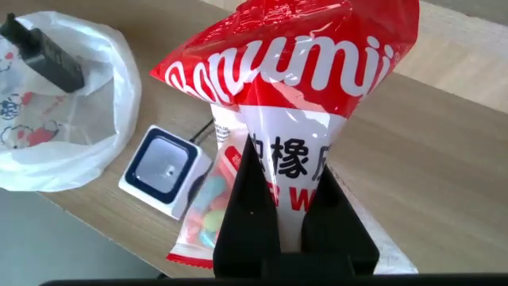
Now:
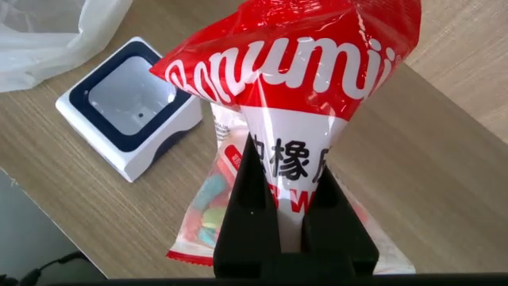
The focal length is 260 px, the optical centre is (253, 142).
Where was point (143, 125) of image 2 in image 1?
[174, 181]
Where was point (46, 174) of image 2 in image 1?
[126, 229]
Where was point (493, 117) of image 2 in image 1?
[442, 84]
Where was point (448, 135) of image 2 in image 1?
[411, 108]
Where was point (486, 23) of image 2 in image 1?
hidden
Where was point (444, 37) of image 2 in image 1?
hidden
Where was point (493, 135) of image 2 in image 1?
[451, 96]
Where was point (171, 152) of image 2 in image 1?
[199, 190]
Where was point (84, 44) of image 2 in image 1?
[122, 137]
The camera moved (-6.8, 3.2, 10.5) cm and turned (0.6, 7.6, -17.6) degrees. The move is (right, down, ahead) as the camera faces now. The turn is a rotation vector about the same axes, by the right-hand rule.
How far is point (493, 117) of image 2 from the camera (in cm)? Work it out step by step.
Same point in image 1: (442, 84)
Lens distortion: small
With the camera's turn undone = (442, 84) rotated by (-0.6, -7.6, 17.6) degrees = (401, 141)
Parallax in x = 401 − 493 = -92 px
Pixels from centre = 401 − 253 = 148 px
Depth = (focal length × move right − pixels from centre × move ahead) / parallax = (260 × (-6.8) − 148 × 10.5) / (-92) = (-1768 − 1554) / (-92) = -3322 / (-92) = 36.1 cm
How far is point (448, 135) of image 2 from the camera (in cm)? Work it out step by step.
Same point in image 1: (411, 108)
Lens distortion: small
With the camera's turn undone = (411, 108) rotated by (-0.6, -7.6, 17.6) degrees = (370, 154)
Parallax in x = 370 − 448 = -78 px
Pixels from centre = 370 − 253 = 117 px
Depth = (focal length × move right − pixels from centre × move ahead) / parallax = (260 × (-6.8) − 117 × 10.5) / (-78) = (-1768 − 1228.5) / (-78) = -2996.5 / (-78) = 38.4 cm
